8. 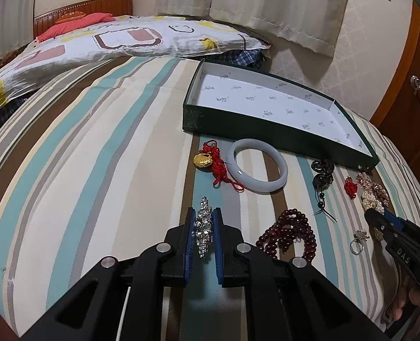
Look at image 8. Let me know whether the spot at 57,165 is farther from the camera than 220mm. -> No.
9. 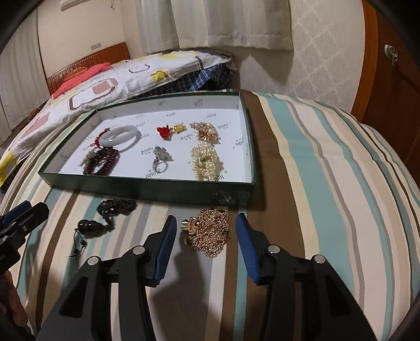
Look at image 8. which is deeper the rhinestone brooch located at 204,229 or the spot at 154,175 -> The spot at 154,175, it's more distant.
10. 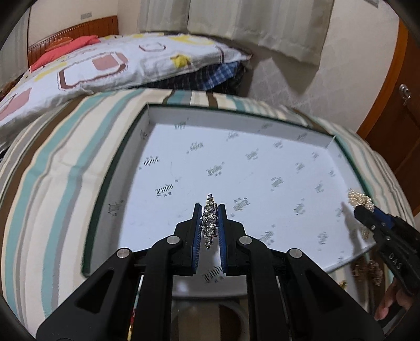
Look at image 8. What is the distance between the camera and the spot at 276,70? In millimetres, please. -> 932mm, roughly.
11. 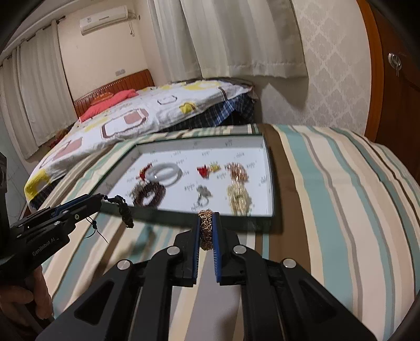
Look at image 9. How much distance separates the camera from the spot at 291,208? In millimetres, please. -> That's 137mm.
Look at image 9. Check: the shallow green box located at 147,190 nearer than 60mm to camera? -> No.
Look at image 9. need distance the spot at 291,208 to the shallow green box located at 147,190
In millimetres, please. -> They're about 136mm apart.
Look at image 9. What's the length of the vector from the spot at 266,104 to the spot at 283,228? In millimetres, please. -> Around 250mm.
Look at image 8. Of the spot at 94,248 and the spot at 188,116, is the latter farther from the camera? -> Yes.
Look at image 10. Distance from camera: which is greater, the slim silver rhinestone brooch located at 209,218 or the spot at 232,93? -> That's the spot at 232,93.
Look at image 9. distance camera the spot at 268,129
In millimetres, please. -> 224mm from the camera.
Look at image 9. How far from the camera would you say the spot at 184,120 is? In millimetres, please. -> Roughly 260mm from the viewpoint.
